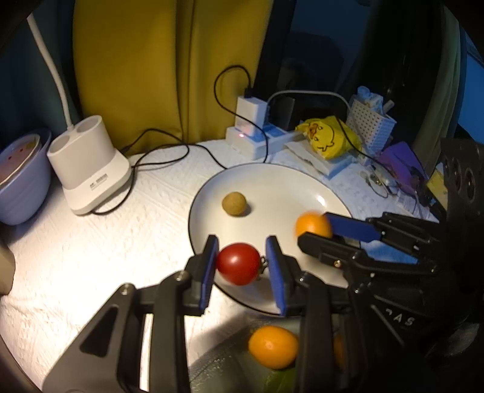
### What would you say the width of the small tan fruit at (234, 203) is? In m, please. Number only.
0.024

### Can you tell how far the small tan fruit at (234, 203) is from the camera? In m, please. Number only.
0.183

